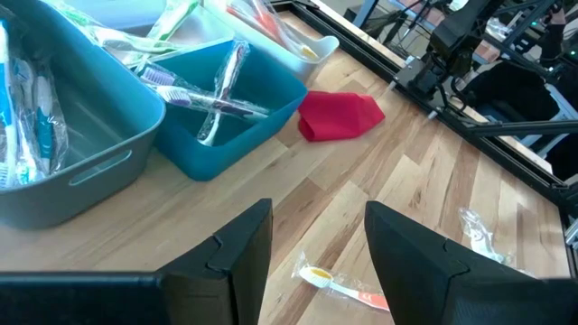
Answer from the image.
Please tell me the depth of the surface at (49, 116) as seen from the camera. Measure in cm. 27.4
How much farther from the camera is the surface at (498, 244) than the surface at (247, 192) (cm)? 11.2
The surface at (216, 89): less than 60 centimetres from camera? Yes
Which is closer to where the photo was taken from, the surface at (542, 169) or the surface at (41, 254)? surface at (41, 254)
